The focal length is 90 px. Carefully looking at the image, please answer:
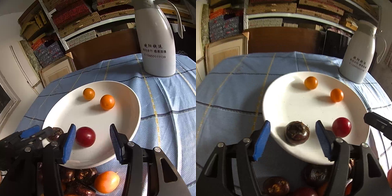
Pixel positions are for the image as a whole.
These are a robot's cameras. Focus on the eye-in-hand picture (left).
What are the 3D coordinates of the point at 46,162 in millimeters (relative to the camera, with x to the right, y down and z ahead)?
(-36, 45, 46)

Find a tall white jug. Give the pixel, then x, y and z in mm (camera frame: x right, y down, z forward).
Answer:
(157, 45), at (181, -159, 203)

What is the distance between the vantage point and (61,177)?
0.109 meters

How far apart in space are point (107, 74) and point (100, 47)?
767 millimetres

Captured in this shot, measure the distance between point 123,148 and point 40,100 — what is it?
21.19 inches

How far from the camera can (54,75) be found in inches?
48.23

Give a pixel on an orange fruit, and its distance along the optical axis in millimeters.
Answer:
(106, 182), 91 millimeters

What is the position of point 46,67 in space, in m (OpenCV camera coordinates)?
(-0.769, -0.480, 1.203)

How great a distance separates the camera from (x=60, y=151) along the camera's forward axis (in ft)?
0.215

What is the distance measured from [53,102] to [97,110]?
0.248 metres

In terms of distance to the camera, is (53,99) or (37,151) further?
(53,99)

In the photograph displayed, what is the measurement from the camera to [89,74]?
46.5cm

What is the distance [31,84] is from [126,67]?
1.403m

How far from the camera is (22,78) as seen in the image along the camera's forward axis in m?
1.020

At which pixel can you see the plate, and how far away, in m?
(123, 98), 0.232 m

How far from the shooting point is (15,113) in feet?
2.835

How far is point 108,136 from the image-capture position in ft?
0.580

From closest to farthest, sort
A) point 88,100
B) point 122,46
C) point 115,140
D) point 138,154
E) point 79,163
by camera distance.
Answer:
point 138,154 → point 115,140 → point 79,163 → point 88,100 → point 122,46

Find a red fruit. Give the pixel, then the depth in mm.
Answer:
[85,136], 151 mm

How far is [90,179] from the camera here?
0.108m

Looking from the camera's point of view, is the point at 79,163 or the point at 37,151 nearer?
the point at 37,151
